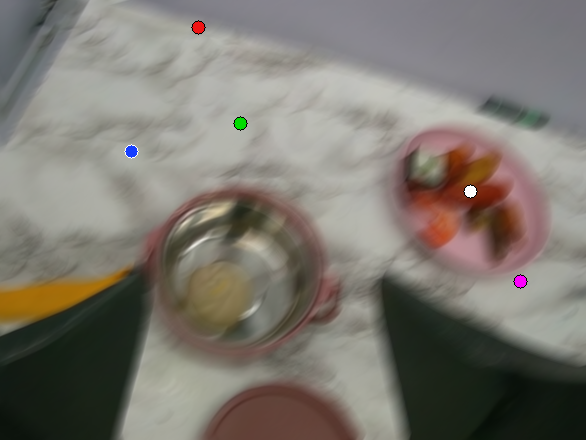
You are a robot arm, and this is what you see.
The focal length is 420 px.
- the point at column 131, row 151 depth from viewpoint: 17.4 inches
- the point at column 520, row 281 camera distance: 19.4 inches
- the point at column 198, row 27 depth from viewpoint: 21.6 inches
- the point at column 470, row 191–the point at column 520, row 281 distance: 4.7 inches
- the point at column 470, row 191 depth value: 19.6 inches
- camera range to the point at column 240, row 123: 19.5 inches
